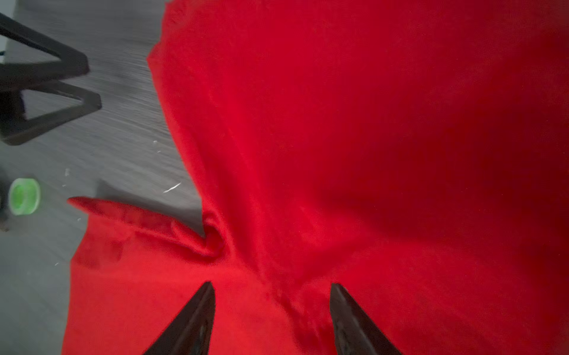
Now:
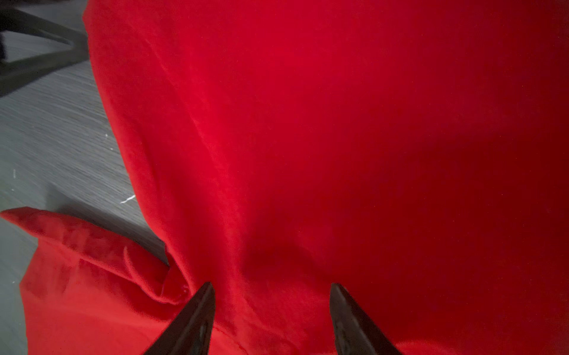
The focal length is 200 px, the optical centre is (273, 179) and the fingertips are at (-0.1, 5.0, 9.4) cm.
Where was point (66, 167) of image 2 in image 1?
[117, 166]
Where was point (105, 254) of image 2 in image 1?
[157, 226]
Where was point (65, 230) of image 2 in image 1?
[121, 211]
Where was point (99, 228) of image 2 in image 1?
[146, 210]
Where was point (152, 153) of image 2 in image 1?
[202, 152]
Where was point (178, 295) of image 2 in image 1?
[216, 248]
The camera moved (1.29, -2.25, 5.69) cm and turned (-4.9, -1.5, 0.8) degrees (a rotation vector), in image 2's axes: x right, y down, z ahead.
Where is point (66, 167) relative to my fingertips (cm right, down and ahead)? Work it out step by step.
Match in image 1: (117, 166)
Lens distortion: small
Without the rotation = (117, 166) rotated by (4.9, 1.5, -0.8) degrees = (124, 151)
Parallax in x = 124 - 66 = 58 px
Pixels from centre = 124 - 273 = -149 px
Depth = (focal length * move right - pixels from centre * move ahead) / parallax = (200 * 1.29 - (-149) * 5.69) / 58 = (258 - (-847.81)) / 58 = 1105.81 / 58 = 19.1 cm
Right of the camera = (x - centre x) * depth / focal length = (66 - 273) * 19.1 / 200 = -19.8 cm
Down from the camera = (y - centre y) * depth / focal length = (167 - 179) * 19.1 / 200 = -1.1 cm
Offset = (right, down, depth) - fingertips = (-19.8, -1.1, 19.1) - (-0.1, 5.0, 9.4) = (-19.7, -6.1, 9.7) cm
Between the fingers? no
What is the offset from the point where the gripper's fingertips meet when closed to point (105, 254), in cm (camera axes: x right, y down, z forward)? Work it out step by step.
Match in image 1: (157, 226)
Lens distortion: small
Without the rotation = (157, 226) rotated by (4.9, 1.5, -0.8) degrees = (166, 209)
Parallax in x = 166 - 105 = 61 px
Pixels from centre = 166 - 273 = -107 px
Depth = (focal length * move right - pixels from centre * move ahead) / parallax = (200 * 1.29 - (-107) * 5.69) / 61 = (258 - (-608.83)) / 61 = 866.83 / 61 = 14.2 cm
Right of the camera: about -11.9 cm
Down from the camera: about 5.0 cm
Offset = (right, down, depth) - fingertips = (-11.9, 5.0, 14.2) - (-0.1, 5.0, 9.4) = (-11.8, 0.0, 4.8) cm
Between the fingers? no
